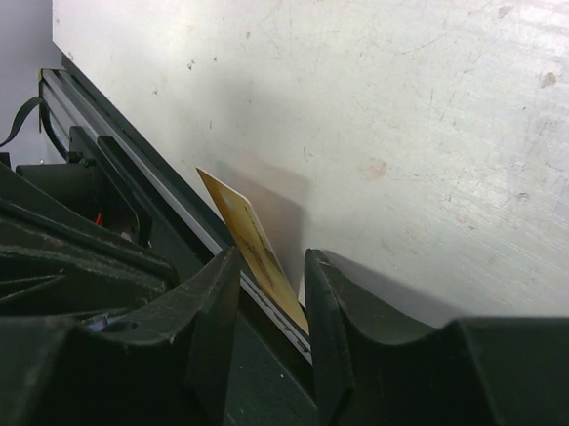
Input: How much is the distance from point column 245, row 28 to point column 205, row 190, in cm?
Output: Roughly 8.6 cm in a straight line.
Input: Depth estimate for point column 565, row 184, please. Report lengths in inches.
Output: The camera is 3.4 in from point column 565, row 184.
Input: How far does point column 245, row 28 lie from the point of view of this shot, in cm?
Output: 17.1 cm.
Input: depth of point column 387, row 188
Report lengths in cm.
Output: 12.4 cm or so.
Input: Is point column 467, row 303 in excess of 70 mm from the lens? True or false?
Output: true
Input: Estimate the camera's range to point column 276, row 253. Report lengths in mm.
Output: The depth is 171 mm.
